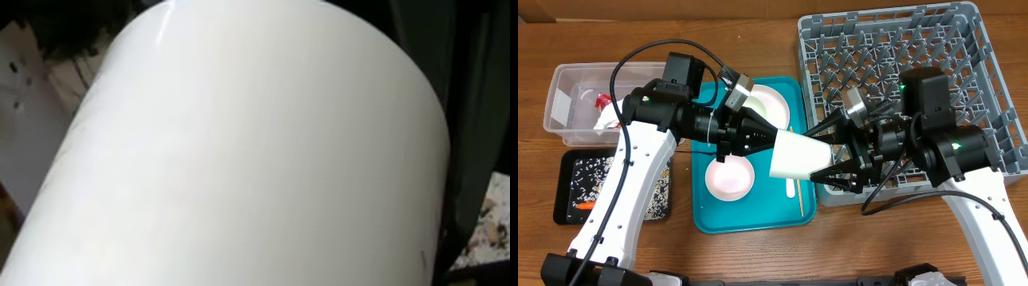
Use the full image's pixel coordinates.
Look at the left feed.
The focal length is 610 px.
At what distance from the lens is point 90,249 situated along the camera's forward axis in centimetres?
7.2

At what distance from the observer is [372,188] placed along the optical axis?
0.292ft

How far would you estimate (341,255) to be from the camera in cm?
7.9

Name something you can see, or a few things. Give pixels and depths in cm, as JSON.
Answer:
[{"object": "cup", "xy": [230, 203], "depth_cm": 7.6}]

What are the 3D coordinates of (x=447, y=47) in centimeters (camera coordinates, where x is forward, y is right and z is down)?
(13.5, 4.1, -2.1)

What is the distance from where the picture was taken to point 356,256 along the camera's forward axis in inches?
3.16

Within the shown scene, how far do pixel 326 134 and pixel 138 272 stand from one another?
0.114 ft

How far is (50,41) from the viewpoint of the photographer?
3.818m

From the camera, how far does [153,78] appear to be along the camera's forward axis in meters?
0.092

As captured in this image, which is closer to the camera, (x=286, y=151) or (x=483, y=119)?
(x=286, y=151)

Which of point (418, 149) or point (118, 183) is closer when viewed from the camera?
point (118, 183)

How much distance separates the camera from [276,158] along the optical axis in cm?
8.3

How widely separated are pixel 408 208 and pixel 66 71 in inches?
157.43

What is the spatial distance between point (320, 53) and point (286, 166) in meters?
0.023

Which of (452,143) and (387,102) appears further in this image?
(452,143)

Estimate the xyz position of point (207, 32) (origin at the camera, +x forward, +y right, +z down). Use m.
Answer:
(0.097, -0.008, -0.018)

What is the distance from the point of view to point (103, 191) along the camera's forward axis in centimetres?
7.8
